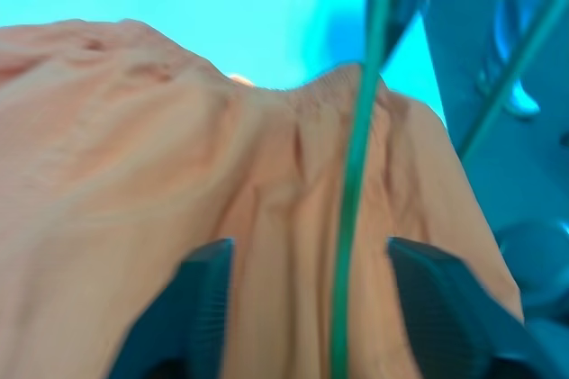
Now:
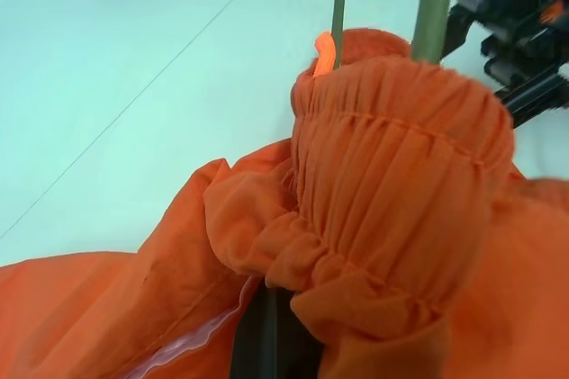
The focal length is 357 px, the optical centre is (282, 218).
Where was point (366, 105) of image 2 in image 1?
moved
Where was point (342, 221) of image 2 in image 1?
moved
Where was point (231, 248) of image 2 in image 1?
moved
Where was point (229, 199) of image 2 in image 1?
moved
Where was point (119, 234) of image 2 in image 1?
out of view
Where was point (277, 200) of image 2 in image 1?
moved
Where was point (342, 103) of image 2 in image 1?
moved
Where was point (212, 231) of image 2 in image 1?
moved
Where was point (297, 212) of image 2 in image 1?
moved
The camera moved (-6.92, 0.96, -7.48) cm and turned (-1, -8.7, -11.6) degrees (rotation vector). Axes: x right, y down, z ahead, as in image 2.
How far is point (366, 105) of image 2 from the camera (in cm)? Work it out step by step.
Same point in image 1: it moved, so can't triangulate
Depth ≈ 6.0 cm
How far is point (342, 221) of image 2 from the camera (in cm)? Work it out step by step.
Same point in image 1: it moved, so can't triangulate
Depth ≈ 6.1 cm
